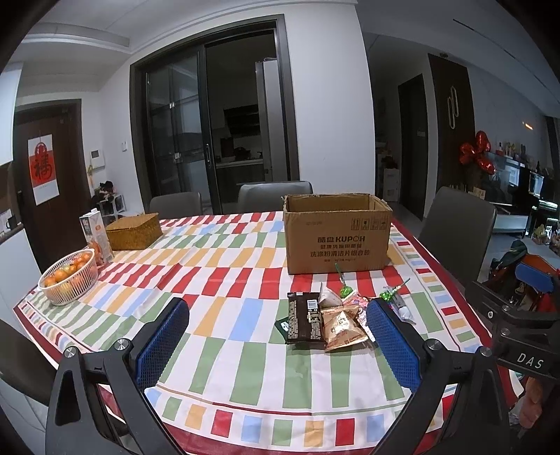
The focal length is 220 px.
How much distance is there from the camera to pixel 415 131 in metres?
2.44

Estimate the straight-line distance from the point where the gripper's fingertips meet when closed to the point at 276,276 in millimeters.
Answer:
360

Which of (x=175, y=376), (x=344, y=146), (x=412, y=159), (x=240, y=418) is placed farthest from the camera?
(x=412, y=159)

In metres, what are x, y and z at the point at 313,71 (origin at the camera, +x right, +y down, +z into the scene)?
(0.263, -1.209, 1.210)

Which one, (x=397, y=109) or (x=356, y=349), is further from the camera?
(x=397, y=109)

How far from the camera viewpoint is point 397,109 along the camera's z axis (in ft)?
9.13

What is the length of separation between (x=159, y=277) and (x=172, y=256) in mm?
116

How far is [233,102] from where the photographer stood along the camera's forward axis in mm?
3194

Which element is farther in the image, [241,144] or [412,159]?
[241,144]

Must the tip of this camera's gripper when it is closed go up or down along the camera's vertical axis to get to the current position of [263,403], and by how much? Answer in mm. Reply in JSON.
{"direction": "down", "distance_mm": 177}

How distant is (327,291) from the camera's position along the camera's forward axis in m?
0.36

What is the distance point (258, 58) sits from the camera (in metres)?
2.42

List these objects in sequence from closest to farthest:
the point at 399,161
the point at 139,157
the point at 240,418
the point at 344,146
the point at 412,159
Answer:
the point at 240,418 < the point at 344,146 < the point at 139,157 < the point at 412,159 < the point at 399,161

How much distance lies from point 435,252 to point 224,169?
3.50 metres

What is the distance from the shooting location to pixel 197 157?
1726mm

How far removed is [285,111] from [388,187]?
2.69m

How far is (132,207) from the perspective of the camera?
188.8 cm

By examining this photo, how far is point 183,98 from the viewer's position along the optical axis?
4.905ft

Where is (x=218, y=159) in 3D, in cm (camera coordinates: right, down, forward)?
(-113.2, -150.3, 382.6)

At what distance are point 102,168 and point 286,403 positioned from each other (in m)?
2.64

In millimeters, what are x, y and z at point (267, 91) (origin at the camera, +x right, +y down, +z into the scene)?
(-81, -1209, 1481)

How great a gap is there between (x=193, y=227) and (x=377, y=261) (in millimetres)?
705

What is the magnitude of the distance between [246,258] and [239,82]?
147.41 inches

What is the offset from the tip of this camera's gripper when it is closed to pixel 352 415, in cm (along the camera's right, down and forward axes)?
(9.2, 18.1, 5.3)

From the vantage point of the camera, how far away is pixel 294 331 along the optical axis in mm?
302

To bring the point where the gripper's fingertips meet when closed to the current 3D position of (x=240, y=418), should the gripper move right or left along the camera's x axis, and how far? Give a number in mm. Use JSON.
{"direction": "left", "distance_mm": 45}

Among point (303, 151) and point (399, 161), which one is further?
point (399, 161)
